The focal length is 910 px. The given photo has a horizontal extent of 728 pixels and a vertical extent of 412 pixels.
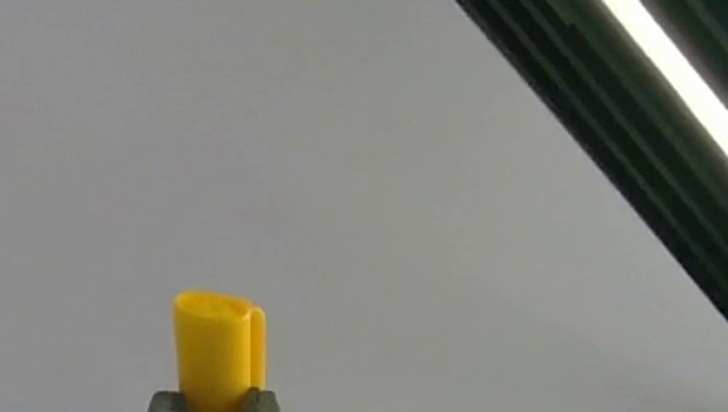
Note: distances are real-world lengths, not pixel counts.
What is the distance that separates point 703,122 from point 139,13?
2169 millimetres

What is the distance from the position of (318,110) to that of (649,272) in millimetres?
350

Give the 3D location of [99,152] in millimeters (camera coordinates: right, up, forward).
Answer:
(-238, 49, 802)

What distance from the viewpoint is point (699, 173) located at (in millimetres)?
2882

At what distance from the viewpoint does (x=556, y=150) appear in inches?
35.49

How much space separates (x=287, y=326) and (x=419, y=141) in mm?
212

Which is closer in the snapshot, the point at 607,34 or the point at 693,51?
the point at 693,51

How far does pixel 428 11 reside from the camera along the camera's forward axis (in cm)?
89.0

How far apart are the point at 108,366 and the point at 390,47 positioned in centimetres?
39.3

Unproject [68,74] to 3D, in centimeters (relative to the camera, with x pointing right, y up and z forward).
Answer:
(-26.7, 11.9, 80.5)

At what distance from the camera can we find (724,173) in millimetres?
2806

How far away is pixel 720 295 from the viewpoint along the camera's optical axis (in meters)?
3.090

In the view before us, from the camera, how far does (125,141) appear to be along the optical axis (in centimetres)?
80.8

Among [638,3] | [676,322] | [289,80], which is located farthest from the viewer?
[638,3]

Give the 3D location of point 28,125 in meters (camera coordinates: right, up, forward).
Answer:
(-0.301, 0.074, 0.791)

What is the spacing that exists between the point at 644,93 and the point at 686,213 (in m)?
0.457

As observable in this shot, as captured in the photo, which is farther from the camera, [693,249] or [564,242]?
[693,249]

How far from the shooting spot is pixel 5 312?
0.764m

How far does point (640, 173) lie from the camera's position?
10.073 feet

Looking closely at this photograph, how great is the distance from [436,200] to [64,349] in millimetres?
367

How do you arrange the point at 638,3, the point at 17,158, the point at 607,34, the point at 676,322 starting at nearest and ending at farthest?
1. the point at 17,158
2. the point at 676,322
3. the point at 638,3
4. the point at 607,34

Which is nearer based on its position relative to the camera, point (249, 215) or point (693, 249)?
point (249, 215)

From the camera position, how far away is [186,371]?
13.4 cm
